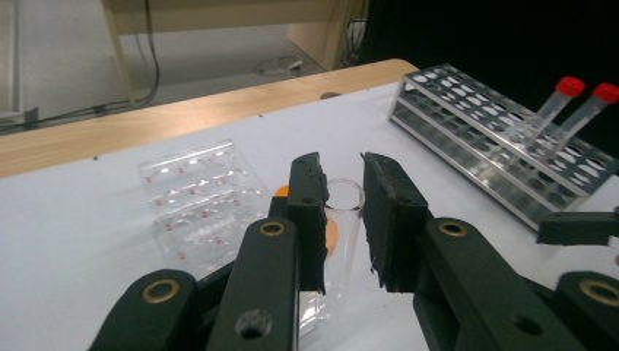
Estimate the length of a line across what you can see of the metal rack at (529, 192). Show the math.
Real size ≈ 24.1 cm
Edges: (398, 93), (585, 199)
Size in the image = √((585 − 398)² + (199 − 93)²) = 215 px
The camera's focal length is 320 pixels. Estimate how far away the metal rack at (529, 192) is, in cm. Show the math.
Depth = focal length × real size / size in the image = 320 × 24.1 / 215 = 35.9 cm
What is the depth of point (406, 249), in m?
0.081
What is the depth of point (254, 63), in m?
1.955
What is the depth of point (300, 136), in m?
0.412
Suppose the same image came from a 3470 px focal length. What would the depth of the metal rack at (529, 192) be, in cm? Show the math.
Depth = focal length × real size / size in the image = 3470 × 24.1 / 215 = 389.0 cm
